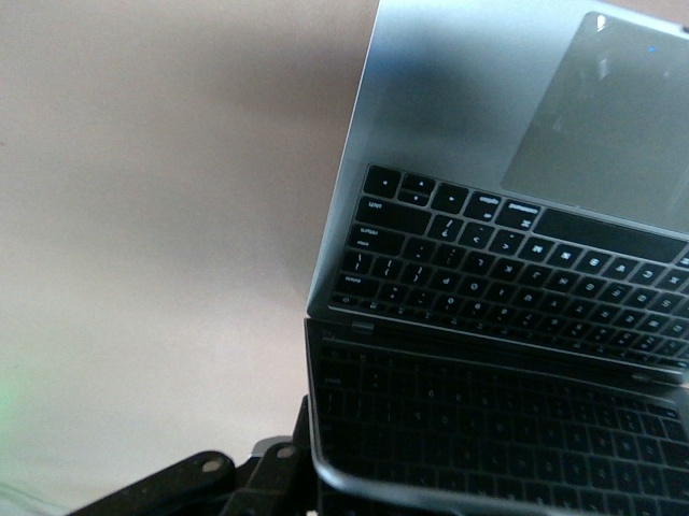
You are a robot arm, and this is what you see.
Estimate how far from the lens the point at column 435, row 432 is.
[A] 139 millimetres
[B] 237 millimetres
B

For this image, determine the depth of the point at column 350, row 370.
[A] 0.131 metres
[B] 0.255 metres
B

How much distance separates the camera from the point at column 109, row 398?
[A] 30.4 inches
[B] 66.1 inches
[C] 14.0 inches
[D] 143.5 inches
C

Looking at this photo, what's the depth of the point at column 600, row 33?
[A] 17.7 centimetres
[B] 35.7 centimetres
A

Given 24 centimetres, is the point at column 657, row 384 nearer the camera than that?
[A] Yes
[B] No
B

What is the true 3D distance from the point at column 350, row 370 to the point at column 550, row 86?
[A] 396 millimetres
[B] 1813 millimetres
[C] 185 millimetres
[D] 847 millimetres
C

